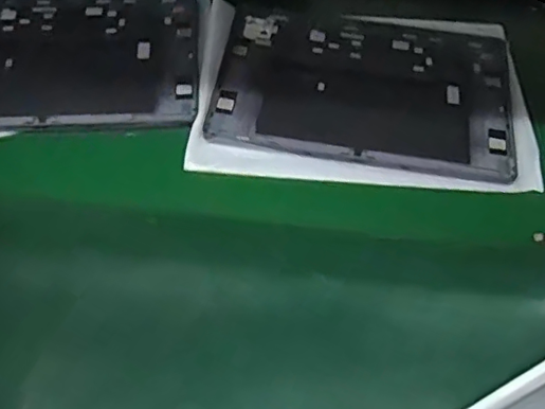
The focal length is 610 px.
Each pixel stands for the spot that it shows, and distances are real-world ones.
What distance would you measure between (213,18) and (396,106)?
18.5cm

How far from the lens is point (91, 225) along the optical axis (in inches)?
17.21

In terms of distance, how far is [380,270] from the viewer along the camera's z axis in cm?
44.0

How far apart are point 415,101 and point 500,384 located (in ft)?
0.839

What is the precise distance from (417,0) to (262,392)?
16.61 inches

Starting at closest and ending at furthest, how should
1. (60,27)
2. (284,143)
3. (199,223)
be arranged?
(199,223)
(284,143)
(60,27)

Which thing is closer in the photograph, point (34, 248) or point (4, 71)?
point (34, 248)

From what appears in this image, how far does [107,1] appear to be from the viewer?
582 mm

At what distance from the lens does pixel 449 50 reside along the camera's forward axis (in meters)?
0.570

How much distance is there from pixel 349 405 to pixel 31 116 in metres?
0.337

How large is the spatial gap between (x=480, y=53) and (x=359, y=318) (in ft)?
0.974

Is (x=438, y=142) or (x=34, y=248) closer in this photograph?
(x=34, y=248)

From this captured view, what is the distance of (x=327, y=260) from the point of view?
445 millimetres

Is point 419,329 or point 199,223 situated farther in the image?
point 199,223

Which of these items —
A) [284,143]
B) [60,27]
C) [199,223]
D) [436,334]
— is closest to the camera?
[436,334]

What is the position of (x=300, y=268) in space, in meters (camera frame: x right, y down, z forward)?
(0.020, 0.047, 0.441)

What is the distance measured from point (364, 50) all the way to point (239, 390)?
1.093ft

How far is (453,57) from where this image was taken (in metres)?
0.564

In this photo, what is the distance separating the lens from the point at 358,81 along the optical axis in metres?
0.544

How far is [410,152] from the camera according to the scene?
0.500 metres

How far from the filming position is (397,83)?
54.5cm

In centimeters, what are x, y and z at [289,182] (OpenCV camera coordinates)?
(1.3, -1.7, 47.8)

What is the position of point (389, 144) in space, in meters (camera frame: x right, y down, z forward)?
(0.098, -0.050, 0.503)
